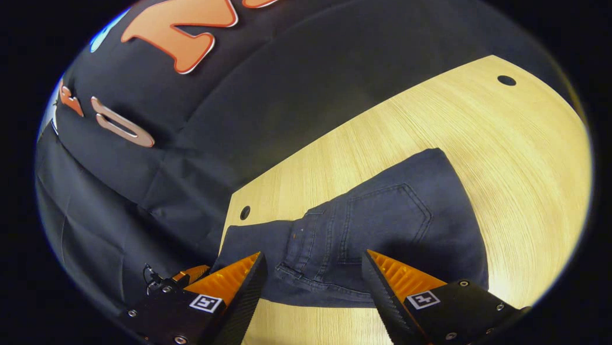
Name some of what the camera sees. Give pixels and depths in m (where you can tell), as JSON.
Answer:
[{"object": "light wooden table", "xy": [519, 155]}, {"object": "dark jeans", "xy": [378, 225], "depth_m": 0.210}]

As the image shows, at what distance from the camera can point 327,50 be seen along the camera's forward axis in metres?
0.30

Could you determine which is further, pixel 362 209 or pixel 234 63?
pixel 234 63

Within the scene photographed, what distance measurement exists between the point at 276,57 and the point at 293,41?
0.05 m

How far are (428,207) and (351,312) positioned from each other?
20.1 centimetres

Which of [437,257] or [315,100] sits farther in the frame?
[315,100]

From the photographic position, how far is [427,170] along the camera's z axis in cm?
20.1

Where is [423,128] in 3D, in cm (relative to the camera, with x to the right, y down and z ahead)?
(22.4, -9.6, 29.9)

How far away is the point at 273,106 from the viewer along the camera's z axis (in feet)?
1.36

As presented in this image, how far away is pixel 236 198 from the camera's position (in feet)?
2.19

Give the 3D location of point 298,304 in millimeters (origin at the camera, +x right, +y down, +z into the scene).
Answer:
(-13, 243, 235)

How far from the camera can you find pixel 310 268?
0.24 meters

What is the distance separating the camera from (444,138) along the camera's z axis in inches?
10.13

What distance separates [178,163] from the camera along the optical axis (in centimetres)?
54.8

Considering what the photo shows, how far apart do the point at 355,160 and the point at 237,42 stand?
0.37 m

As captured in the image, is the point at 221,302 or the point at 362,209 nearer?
the point at 221,302

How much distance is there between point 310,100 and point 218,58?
0.24m

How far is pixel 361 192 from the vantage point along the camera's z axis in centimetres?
26.6
